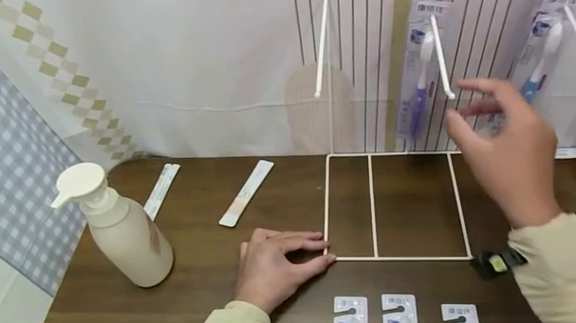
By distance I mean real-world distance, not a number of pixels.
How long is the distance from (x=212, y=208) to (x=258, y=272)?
179mm

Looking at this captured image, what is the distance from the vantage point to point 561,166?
0.65 meters

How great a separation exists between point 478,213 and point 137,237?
0.45 m

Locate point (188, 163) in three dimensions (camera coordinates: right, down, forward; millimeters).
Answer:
(-165, 4, 768)

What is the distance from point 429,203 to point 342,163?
154mm

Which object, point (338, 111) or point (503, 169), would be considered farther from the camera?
point (338, 111)

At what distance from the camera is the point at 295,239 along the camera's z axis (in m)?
0.58

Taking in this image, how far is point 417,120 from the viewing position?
0.59m

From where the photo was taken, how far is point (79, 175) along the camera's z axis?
1.561 ft

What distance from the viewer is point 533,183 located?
0.38m

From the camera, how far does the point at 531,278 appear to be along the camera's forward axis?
37.2 centimetres

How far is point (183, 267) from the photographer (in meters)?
0.62

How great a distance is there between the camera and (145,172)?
0.76 meters

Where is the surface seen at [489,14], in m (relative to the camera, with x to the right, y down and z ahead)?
(0.231, -0.186, 0.530)

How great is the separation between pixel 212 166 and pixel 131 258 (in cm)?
24.6

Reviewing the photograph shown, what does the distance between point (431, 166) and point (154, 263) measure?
43.2 cm

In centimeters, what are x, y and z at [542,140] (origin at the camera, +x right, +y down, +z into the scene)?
(22.4, -2.1, 39.2)

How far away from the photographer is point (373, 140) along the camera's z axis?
2.319ft

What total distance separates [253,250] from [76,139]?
0.34 m
